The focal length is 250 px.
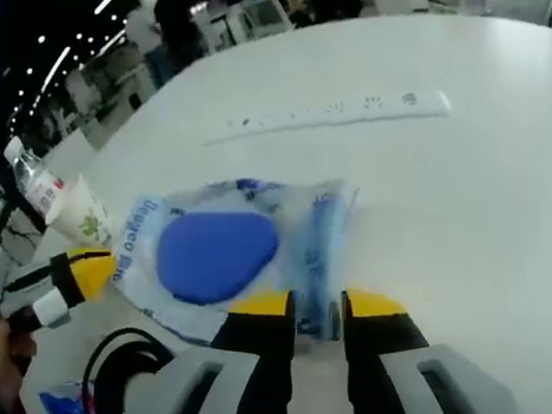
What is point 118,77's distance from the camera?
358.1cm

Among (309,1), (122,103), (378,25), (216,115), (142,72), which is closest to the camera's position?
(216,115)

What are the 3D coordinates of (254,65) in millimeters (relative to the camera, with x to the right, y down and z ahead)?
(-57, -302, 478)

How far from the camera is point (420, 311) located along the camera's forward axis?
0.105 metres

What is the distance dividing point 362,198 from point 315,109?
5.68 inches

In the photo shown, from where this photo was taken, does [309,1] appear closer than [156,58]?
Yes

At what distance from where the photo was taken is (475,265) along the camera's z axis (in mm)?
104

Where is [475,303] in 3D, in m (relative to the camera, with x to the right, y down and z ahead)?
(0.100, 0.055, 0.092)

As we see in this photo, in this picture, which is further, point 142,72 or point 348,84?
point 142,72

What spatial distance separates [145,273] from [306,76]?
336mm

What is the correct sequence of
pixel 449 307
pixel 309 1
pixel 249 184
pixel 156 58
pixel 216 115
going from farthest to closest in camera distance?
1. pixel 156 58
2. pixel 309 1
3. pixel 216 115
4. pixel 249 184
5. pixel 449 307

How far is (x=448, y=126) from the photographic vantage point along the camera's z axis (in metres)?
0.175

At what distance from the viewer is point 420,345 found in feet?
0.207

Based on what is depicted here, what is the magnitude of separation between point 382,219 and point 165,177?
0.250m

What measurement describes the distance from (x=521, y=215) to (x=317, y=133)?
0.192m

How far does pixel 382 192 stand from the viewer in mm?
162

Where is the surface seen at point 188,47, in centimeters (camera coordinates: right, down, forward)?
(-101.2, -163.3, 215.5)

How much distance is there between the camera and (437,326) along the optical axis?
0.317ft

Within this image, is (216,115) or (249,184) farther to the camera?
(216,115)

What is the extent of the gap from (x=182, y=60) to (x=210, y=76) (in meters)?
2.247

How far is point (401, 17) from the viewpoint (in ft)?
1.608

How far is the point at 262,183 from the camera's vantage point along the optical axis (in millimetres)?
203

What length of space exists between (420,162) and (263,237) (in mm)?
128
